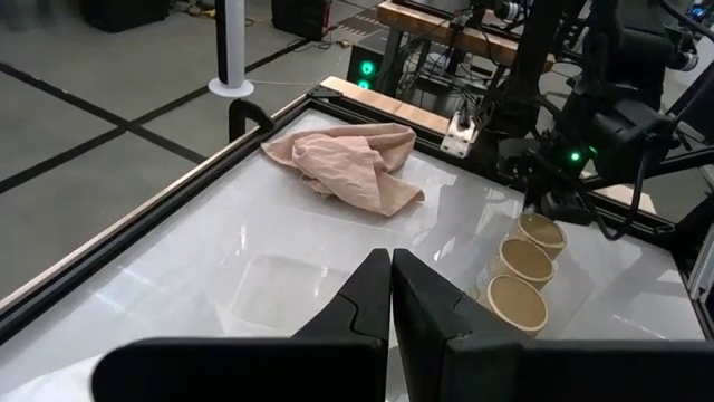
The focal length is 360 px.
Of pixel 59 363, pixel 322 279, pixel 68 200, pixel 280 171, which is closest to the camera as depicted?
pixel 59 363

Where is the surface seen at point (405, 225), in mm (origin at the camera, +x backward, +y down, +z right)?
(-546, 31, 69)

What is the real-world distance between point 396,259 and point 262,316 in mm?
340

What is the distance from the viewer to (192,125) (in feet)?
6.843

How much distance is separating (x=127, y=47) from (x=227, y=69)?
0.951 metres

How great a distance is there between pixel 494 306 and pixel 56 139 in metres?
2.239

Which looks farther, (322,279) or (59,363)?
(322,279)

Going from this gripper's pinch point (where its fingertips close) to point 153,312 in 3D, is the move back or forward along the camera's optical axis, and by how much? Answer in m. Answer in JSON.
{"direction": "forward", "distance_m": 0.267}

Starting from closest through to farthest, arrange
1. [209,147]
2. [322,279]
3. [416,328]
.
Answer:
[416,328] → [322,279] → [209,147]

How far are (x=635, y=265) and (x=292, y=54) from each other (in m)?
3.129

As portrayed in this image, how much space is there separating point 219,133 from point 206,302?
187.1cm

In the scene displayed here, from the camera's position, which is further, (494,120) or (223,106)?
(223,106)

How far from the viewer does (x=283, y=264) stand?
1.483 feet

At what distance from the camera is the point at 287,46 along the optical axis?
3.284 m

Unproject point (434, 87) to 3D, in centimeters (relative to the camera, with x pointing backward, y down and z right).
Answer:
(-260.3, -84.0, 54.1)

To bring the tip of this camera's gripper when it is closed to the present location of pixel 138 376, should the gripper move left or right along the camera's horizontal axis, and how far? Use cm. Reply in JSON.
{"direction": "left", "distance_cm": 3.2}

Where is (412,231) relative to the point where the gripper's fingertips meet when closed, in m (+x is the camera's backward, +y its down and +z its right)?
(-0.429, 0.022, 0.068)

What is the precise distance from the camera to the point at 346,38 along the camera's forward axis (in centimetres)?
370.4

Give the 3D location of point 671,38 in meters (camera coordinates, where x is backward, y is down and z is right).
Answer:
(-0.383, -0.177, 0.334)

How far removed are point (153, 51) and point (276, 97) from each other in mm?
1058

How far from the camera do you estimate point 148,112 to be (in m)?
2.111

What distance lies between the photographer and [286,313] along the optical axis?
404 millimetres

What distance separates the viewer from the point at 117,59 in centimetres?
251.0

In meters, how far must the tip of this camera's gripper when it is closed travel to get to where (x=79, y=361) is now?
0.369

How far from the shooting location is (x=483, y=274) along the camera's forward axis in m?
0.400

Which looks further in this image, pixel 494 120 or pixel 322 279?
pixel 494 120

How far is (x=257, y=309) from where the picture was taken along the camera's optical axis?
40.1cm
